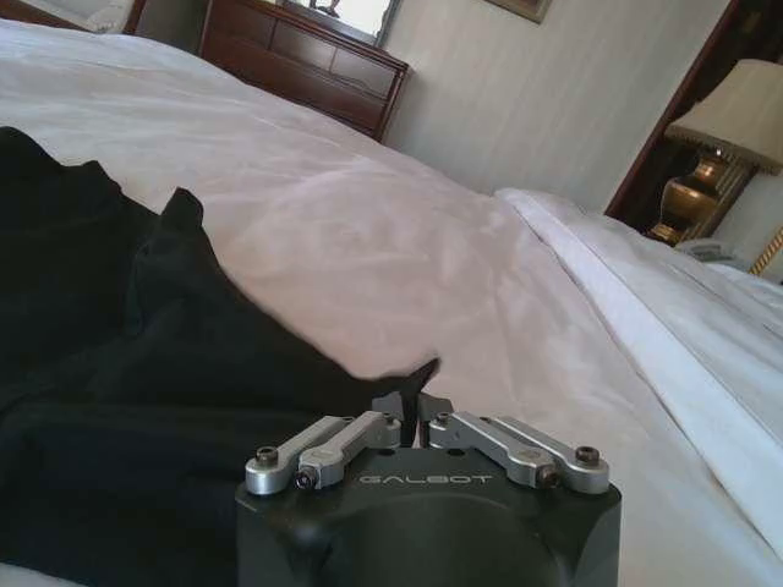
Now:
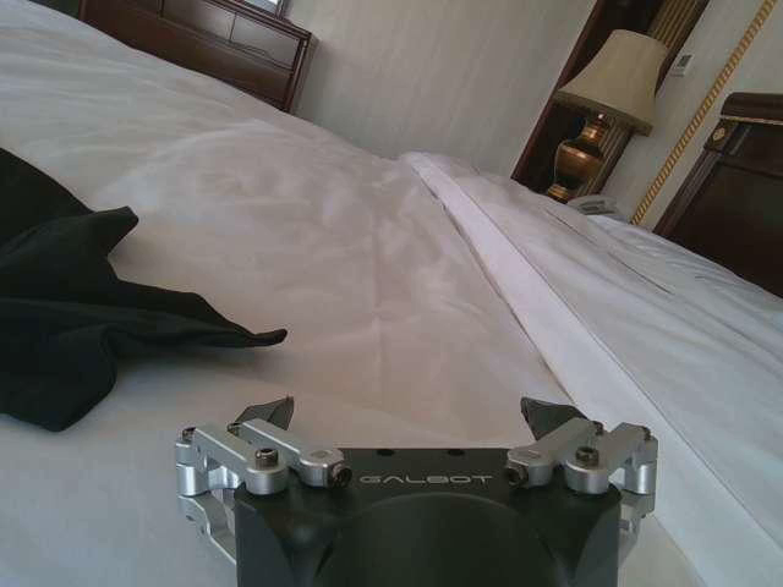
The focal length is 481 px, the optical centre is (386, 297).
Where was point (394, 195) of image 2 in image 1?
[506, 242]
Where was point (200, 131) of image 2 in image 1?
[313, 173]
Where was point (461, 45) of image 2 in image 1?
[560, 76]
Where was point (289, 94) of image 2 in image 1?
[382, 123]
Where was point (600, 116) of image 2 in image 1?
[718, 153]
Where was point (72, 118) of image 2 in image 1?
[199, 163]
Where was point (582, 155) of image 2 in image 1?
[695, 194]
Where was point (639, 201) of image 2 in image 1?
[763, 247]
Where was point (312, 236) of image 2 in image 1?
[436, 300]
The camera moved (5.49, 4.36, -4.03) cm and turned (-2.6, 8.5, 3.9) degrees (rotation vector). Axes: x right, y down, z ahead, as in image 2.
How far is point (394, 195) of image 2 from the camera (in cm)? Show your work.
Same point in image 1: (506, 242)
Lens distortion: small
Without the rotation = (506, 242) rotated by (2.6, -8.5, -3.9) degrees = (428, 216)
Disparity in x = 428 - 394 = 34 px
Pixels from centre = 428 - 386 = 42 px
Depth = (focal length · move right - pixels from centre · move ahead) / disparity = (481 · 5.49 - 42 · (-4.03)) / 34 = (2640.69 - (-169.26)) / 34 = 2809.95 / 34 = 82.6 cm
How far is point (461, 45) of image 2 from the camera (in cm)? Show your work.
Same point in image 1: (560, 76)
Lens distortion: small
Without the rotation = (560, 76) rotated by (2.6, -8.5, -3.9) degrees = (470, 49)
Disparity in x = 470 - 461 = 9 px, too small to triangulate
Depth ≈ 301.5 cm
